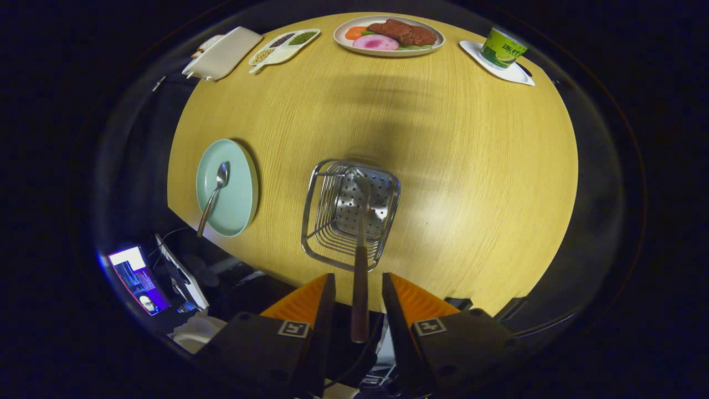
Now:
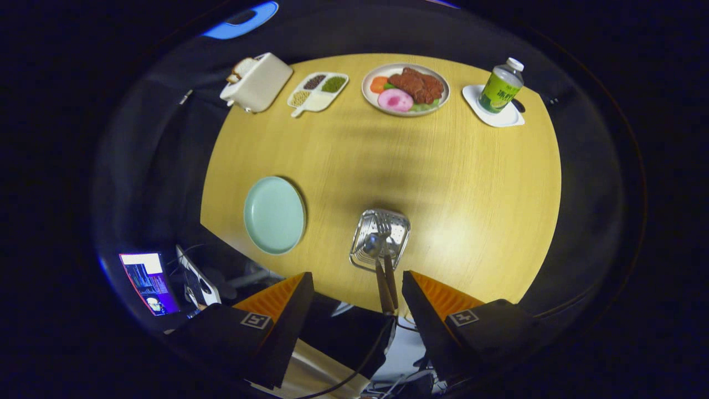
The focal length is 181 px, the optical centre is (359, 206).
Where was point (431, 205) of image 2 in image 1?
[429, 160]
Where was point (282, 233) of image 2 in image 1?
[234, 208]
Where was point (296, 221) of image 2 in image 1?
[245, 192]
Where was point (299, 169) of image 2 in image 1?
[252, 127]
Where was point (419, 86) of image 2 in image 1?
[406, 30]
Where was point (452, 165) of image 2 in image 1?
[455, 112]
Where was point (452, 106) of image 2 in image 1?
[449, 52]
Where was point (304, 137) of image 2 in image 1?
[262, 91]
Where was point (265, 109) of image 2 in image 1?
[227, 74]
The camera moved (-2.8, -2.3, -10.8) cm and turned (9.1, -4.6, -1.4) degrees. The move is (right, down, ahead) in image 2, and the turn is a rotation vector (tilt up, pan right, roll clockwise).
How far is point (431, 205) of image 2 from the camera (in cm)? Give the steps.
In image 1: (429, 160)
Lens distortion: too large to triangulate
Depth by eye: about 32.7 cm
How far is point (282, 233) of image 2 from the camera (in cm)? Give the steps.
In image 1: (234, 208)
Lens distortion: too large to triangulate
Depth by eye: about 41.7 cm
